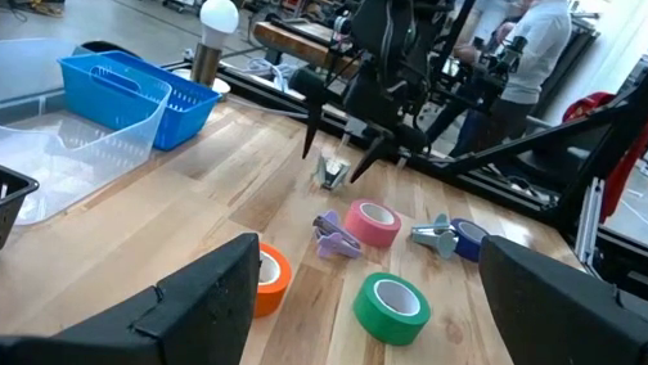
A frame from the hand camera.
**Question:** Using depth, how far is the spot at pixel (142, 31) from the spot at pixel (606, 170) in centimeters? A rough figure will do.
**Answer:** About 457 centimetres.

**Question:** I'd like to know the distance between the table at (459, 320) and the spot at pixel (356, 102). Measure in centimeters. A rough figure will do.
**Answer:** About 26 centimetres.

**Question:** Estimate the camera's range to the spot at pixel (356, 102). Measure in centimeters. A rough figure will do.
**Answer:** About 48 centimetres.

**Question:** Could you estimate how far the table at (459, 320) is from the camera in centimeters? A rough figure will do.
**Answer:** About 40 centimetres.

